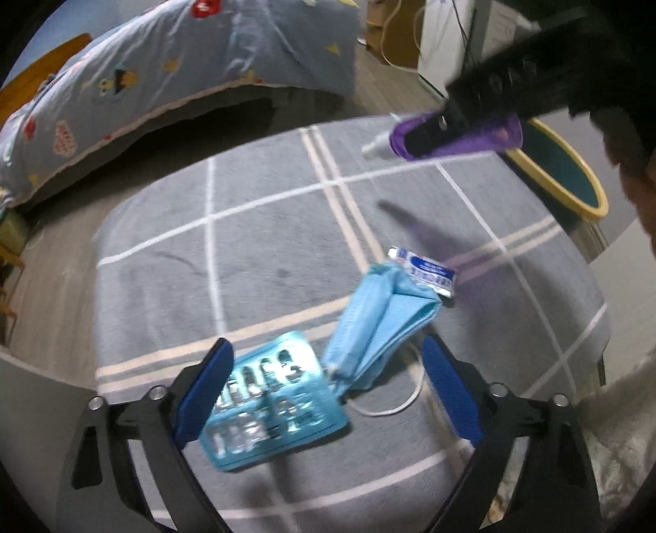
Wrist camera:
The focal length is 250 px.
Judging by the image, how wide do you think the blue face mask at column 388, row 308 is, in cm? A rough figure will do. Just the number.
4
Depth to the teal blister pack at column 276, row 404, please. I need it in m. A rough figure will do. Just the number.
0.13
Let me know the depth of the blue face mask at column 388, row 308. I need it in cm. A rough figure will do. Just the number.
15
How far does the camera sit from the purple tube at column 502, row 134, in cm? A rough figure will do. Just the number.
9
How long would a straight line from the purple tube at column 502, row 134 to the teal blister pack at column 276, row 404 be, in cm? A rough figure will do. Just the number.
20
